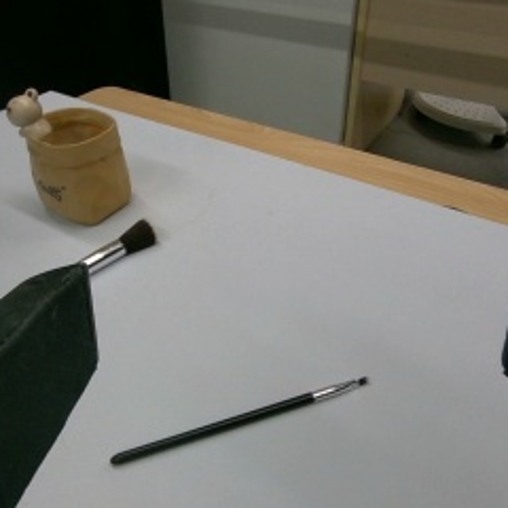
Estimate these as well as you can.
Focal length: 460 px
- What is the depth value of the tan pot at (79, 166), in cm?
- Roughly 36.1 cm from the viewpoint.
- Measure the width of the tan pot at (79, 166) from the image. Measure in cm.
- Around 7.6 cm across.
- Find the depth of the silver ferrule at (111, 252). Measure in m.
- Estimated at 0.354 m.
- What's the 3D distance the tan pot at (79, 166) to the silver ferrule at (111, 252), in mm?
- I'd say 74 mm.
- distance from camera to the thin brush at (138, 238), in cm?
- Roughly 36.3 cm.
